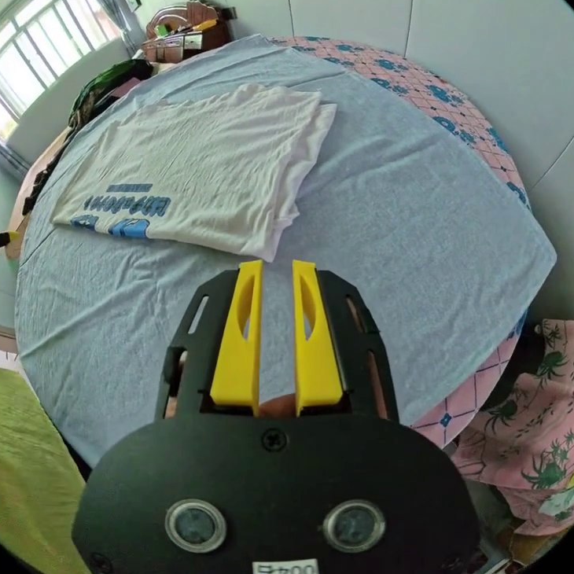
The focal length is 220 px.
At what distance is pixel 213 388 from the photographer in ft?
0.20

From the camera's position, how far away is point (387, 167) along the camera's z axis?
274 millimetres

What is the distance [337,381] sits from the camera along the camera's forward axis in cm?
6.6

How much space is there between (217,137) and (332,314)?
38.7cm

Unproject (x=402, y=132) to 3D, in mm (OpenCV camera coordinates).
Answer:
(204, -265, 293)

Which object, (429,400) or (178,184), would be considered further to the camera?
(178,184)

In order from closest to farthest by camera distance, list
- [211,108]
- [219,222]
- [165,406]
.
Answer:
[165,406] → [219,222] → [211,108]

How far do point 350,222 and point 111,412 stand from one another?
1.351 feet

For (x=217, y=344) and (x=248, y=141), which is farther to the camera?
(x=248, y=141)

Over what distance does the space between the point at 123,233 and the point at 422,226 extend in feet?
1.42

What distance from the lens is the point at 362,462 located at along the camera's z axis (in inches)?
1.66

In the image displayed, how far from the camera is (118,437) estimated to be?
20.6 centimetres

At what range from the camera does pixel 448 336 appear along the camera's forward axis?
204 mm

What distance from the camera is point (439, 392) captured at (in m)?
0.19

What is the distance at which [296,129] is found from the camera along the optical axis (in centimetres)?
29.9

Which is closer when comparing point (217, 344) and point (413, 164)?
point (217, 344)

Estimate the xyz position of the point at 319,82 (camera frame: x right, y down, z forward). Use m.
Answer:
(0.079, -0.465, 0.364)

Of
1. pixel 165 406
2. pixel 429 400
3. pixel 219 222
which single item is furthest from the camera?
pixel 219 222

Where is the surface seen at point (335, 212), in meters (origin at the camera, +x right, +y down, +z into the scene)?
(0.061, -0.092, 0.261)

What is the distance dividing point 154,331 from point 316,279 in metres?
0.24

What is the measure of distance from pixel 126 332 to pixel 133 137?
1.518 ft

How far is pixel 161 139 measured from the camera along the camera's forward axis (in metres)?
0.35

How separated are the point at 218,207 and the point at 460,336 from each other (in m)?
0.34
